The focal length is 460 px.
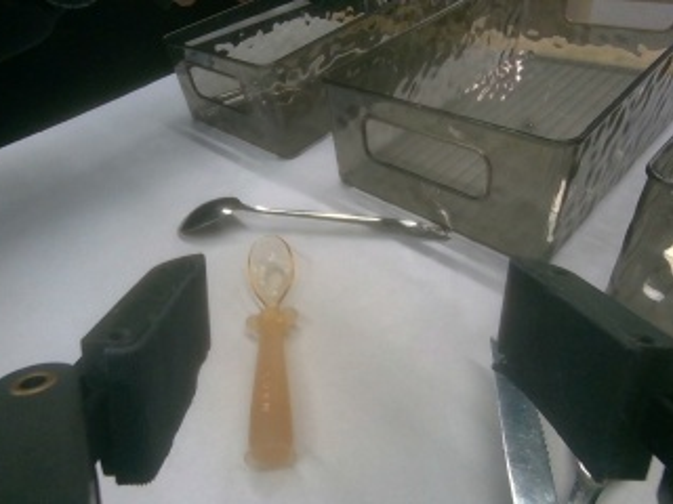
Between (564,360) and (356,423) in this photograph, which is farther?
(356,423)

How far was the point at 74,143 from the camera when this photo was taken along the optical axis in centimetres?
43.4

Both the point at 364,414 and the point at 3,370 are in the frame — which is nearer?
the point at 364,414

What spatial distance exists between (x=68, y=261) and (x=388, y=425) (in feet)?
0.799

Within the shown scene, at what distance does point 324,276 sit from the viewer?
0.863ft

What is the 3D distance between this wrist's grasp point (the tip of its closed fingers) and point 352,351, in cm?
11.8

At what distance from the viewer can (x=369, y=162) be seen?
294 millimetres

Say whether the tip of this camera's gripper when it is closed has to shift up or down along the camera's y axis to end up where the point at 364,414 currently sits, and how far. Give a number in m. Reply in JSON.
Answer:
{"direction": "down", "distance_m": 0.063}

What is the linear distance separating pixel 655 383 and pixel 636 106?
0.223 meters

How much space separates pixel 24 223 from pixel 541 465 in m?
0.378

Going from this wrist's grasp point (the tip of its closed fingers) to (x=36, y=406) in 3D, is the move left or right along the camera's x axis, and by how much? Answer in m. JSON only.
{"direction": "left", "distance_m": 0.042}

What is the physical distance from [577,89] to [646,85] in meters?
0.153

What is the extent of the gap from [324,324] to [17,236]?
26.0cm

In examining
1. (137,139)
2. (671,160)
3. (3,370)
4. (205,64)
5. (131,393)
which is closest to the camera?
(131,393)

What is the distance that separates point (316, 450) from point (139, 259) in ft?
0.589

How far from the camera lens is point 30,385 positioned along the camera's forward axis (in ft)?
0.204

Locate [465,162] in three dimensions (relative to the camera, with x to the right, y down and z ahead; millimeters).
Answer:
(86, -60, 312)

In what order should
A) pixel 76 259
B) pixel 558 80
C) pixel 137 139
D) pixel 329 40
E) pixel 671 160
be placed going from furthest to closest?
pixel 137 139
pixel 558 80
pixel 329 40
pixel 76 259
pixel 671 160

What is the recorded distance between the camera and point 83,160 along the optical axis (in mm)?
408

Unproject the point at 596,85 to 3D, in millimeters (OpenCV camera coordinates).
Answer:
(210, -136, 381)

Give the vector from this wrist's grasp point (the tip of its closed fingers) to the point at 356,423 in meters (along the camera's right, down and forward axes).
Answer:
(0.006, 0.066, 0.085)

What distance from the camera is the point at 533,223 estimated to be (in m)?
0.232

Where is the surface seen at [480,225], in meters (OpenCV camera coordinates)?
(0.078, -0.014, 0.255)

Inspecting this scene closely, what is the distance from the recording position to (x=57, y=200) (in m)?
0.363

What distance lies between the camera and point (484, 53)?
15.78 inches

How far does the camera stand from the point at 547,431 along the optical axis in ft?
0.609

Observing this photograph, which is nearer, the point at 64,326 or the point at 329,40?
the point at 64,326
